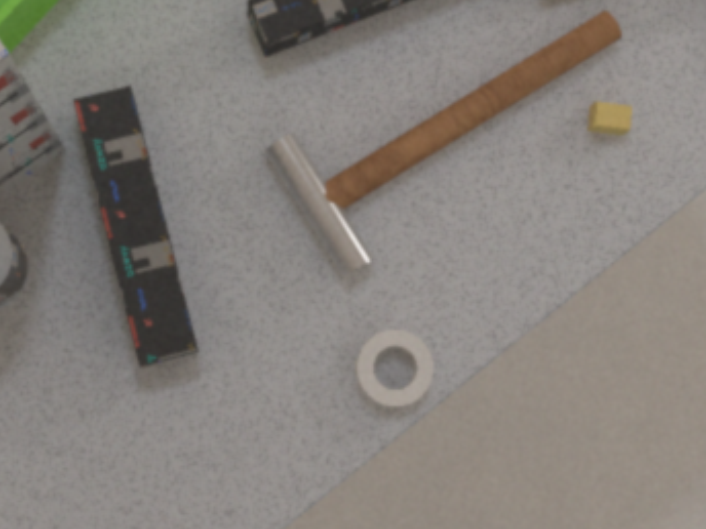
what is distance of the hammer at (x=423, y=140) to the camera
(in centimeters) Leave out the unit. Answer: 111
I'd like the distance from the camera to the point at (x=97, y=208). (in centimeters) Leave out the unit. Answer: 111
What's the as-the-crow-flies distance from the hammer at (x=423, y=140) to the point at (x=594, y=93) (centimeters)? Leave out the unit. Answer: 14
